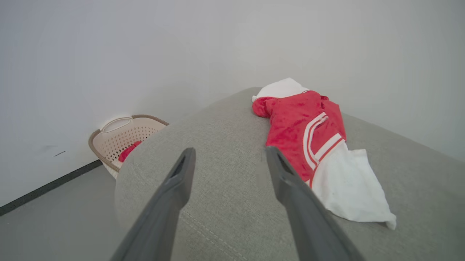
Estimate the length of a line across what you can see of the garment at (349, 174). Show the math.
Real span ≈ 35.1 cm
Opposite edges: (265, 87), (396, 223)
Span in pixels = √((396 − 265)² + (223 − 87)²) = 189 px
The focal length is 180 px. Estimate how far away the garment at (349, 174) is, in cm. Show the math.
Depth = focal length × real span / span in pixels = 180 × 35.1 / 189 = 33.4 cm
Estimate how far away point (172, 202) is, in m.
0.071
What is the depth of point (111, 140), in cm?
76.1
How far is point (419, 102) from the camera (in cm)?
50.8
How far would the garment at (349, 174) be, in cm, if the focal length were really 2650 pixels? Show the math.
Depth = focal length × real span / span in pixels = 2650 × 35.1 / 189 = 492.1 cm
